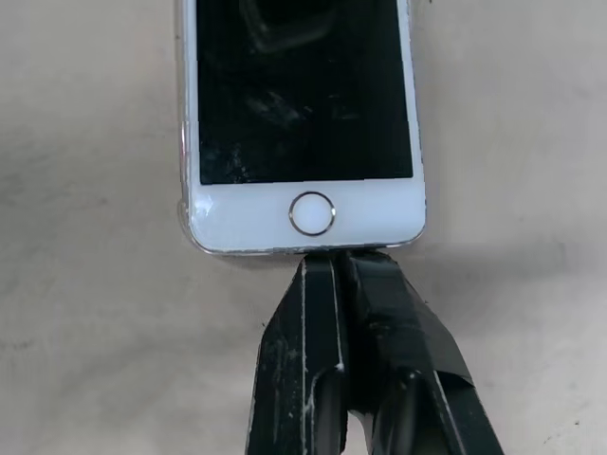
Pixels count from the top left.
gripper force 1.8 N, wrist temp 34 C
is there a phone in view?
Yes, there's a phone lying on the surface.
Find the distance between the home button at 312,213 and the camera. No need to be exact.
Around 0.09 metres.
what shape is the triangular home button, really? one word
Round
How far is it from the home button at 312,213 over to the surface at 563,247? No need to be exact.
My estimate is 0.08 metres.
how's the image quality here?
A bit soft, evenly lit
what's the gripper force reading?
1.8 N
